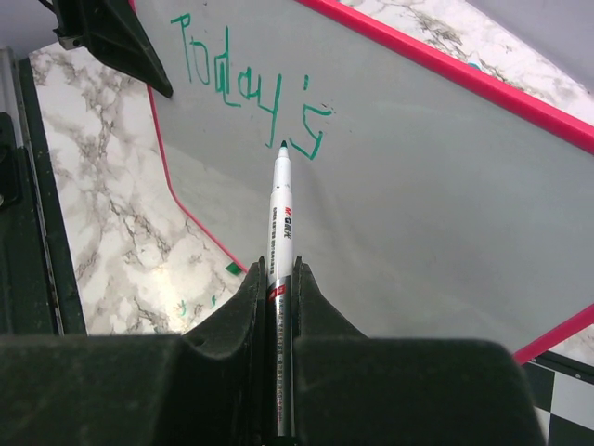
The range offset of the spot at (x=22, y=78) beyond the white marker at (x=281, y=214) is 50 cm.
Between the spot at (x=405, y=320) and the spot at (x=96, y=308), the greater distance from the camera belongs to the spot at (x=96, y=308).
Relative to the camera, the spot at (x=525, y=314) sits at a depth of 17 cm.
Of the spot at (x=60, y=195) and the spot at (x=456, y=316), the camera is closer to the spot at (x=456, y=316).
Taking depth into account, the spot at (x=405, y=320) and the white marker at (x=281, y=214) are 13 cm apart.
